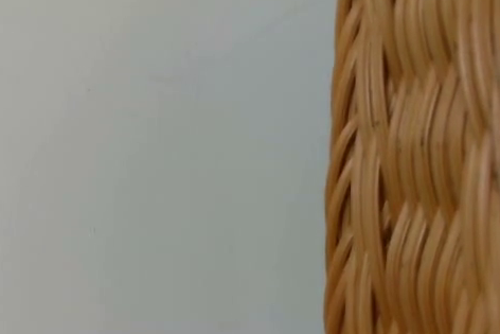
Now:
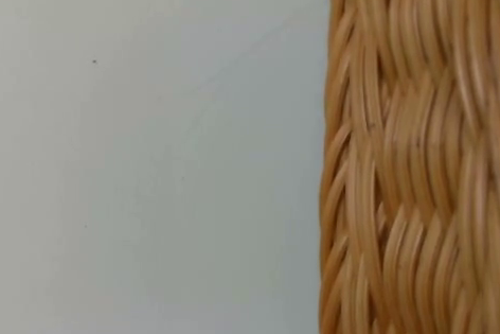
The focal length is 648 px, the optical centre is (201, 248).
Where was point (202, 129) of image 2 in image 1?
[212, 21]
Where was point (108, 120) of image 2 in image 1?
[119, 6]
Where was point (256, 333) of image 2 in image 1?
[265, 224]
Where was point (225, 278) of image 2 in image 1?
[233, 166]
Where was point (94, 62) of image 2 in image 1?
out of view
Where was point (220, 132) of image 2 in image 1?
[231, 24]
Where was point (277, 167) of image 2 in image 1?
[289, 62]
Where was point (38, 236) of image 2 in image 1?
[49, 109]
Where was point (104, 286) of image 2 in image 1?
[111, 162]
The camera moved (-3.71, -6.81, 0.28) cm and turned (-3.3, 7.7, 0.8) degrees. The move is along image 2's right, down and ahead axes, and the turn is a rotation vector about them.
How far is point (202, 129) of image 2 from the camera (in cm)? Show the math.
Match in image 1: (212, 21)
Lens distortion: small
Without the rotation = (212, 21) rotated by (3.3, -7.7, -0.8) degrees = (120, -23)
Parallax in y = -23 - 129 = -152 px
Pixels from centre = -23 - 248 = -271 px
Depth = (focal length * move down - pixels from centre * move ahead) / parallax = (648 * (-6.81) - (-271) * 0.28) / (-152) = (-4412.88 - (-75.88)) / (-152) = -4337 / (-152) = 28.5 cm
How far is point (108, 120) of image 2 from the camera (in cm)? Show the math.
Match in image 1: (119, 6)
Lens distortion: small
Without the rotation = (119, 6) rotated by (3.3, -7.7, -0.8) degrees = (21, -43)
Parallax in y = -43 - 120 = -163 px
Pixels from centre = -43 - 248 = -291 px
Depth = (focal length * move down - pixels from centre * move ahead) / parallax = (648 * (-6.81) - (-291) * 0.28) / (-163) = (-4412.88 - (-81.48)) / (-163) = -4331.4 / (-163) = 26.6 cm
